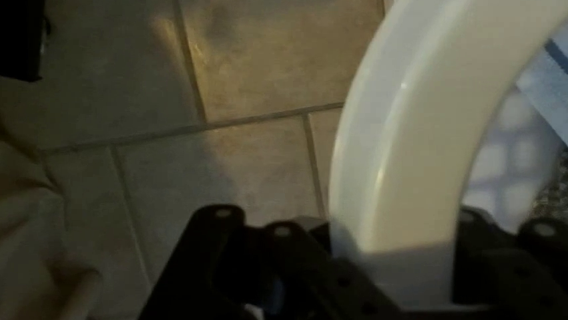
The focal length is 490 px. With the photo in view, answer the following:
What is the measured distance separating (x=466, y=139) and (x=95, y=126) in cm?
74.9

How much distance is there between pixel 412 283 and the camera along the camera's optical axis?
9.4cm

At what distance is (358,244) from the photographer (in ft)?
0.37

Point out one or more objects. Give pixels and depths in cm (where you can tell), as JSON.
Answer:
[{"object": "white basket", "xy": [401, 155], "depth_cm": 10.3}, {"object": "brown cloth", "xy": [565, 189]}, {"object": "tiles", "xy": [284, 55], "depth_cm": 72.6}]

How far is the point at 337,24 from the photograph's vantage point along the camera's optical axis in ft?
2.32

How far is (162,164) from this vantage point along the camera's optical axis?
79.2cm

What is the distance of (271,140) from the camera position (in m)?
0.77

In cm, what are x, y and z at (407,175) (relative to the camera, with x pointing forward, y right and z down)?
(10.5, 2.7, 0.3)

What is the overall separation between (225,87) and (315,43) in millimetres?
151

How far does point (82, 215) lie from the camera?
0.83 metres

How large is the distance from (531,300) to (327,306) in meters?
0.04

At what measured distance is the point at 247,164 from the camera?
786 millimetres

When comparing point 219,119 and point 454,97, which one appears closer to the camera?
point 454,97

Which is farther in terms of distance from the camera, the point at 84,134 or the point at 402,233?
the point at 84,134

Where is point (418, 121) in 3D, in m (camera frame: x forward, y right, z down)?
(0.100, 0.028, -0.008)

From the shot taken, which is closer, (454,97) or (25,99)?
(454,97)

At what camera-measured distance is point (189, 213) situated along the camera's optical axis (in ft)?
2.69
